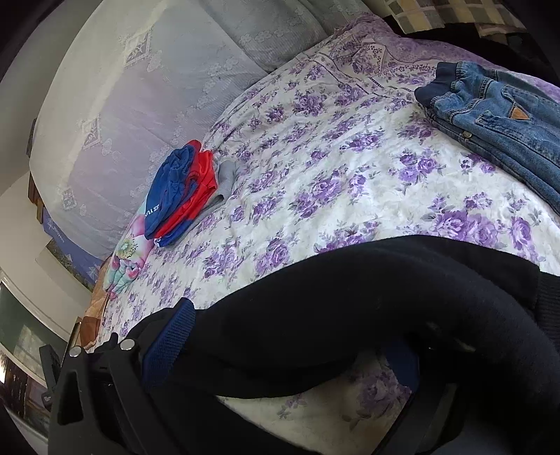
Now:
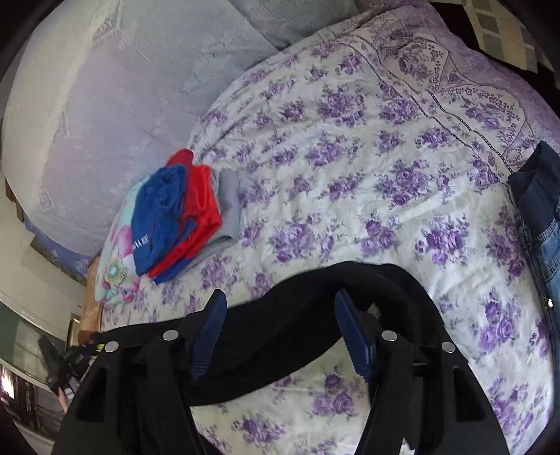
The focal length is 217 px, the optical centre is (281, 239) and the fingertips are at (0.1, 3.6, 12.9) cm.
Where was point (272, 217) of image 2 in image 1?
[253, 176]
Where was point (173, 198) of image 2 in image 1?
[183, 165]
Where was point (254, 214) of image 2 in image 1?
[241, 180]
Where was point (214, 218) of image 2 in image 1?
[211, 183]
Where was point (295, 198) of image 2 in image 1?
[269, 161]
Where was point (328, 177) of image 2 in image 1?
[294, 145]
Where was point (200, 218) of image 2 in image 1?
[201, 182]
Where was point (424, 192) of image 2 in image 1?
[351, 127]
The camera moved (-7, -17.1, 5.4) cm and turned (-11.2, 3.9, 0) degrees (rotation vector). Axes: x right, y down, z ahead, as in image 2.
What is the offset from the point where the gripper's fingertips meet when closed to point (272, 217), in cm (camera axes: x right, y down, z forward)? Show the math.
In image 1: (253, 176)
Lens distortion: small
Corrected for the turn = (253, 176) rotated by (11.2, -3.9, 0) degrees = (235, 125)
Shift in y = 125 - 217 = -92 px
Pixels from centre = 125 - 239 = -114 px
Depth = (focal length · move down - pixels from centre · move ahead) / shift = (217 · (-17.1) - (-114) · 5.4) / (-92) = (-3710.7 - (-615.6)) / (-92) = -3095.1 / (-92) = 33.6 cm
Right of the camera = (x - centre x) · depth / focal length = (272 - 281) · 33.6 / 217 = -1.4 cm
Down from the camera = (y - centre y) · depth / focal length = (217 - 239) · 33.6 / 217 = -3.4 cm
From the fingertips = (right, down, depth) - fingertips = (-1.4, -3.4, 33.6) - (0.1, 3.6, 12.9) = (-1.5, -7.0, 20.7) cm
Between the fingers? no
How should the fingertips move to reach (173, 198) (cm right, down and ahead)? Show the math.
In image 1: (183, 165)
Lens distortion: too large to triangulate
Depth by eye ≈ 30.6 cm
Right of the camera ≈ -17.0 cm
Down from the camera ≈ -6.4 cm
From the fingertips = (right, down, depth) - fingertips = (-17.0, -6.4, 30.6) - (0.1, 3.6, 12.9) = (-17.1, -10.0, 17.7) cm
Between the fingers? no
